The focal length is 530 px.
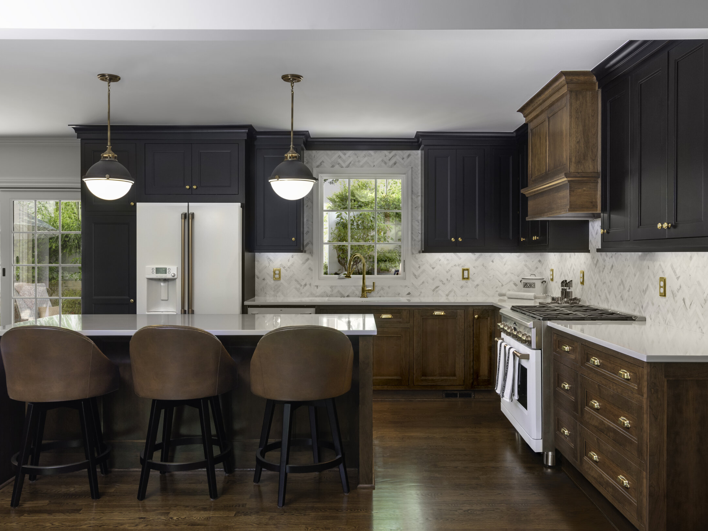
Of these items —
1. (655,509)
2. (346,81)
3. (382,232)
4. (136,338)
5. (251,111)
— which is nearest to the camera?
(655,509)

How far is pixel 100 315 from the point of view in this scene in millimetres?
3528

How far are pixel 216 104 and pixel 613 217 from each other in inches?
120

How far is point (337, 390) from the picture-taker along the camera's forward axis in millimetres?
2686

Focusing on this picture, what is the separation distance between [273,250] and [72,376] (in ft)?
8.63

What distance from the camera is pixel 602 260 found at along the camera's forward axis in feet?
13.1

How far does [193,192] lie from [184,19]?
9.55ft

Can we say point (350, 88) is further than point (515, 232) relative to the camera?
No

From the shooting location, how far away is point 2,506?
9.07ft

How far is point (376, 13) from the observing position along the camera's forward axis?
2180 millimetres

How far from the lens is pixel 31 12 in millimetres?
2175

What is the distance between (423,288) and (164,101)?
301 centimetres

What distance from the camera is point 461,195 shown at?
5.15 m

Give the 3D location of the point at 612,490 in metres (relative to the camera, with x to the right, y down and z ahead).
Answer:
(1.22, 1.06, 2.44)

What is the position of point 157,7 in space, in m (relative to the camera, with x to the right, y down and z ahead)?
(-0.81, -1.06, 2.18)

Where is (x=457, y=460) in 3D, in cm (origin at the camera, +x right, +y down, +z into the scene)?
(66, 124, 331)

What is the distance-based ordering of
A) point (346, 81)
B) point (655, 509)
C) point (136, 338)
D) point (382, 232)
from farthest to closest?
1. point (382, 232)
2. point (346, 81)
3. point (136, 338)
4. point (655, 509)

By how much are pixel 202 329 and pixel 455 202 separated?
320cm

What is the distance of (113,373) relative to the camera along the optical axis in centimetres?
288

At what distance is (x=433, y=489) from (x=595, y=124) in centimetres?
249

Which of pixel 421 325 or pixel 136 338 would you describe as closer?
pixel 136 338

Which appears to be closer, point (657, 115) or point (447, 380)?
point (657, 115)

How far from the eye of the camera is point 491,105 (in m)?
4.21
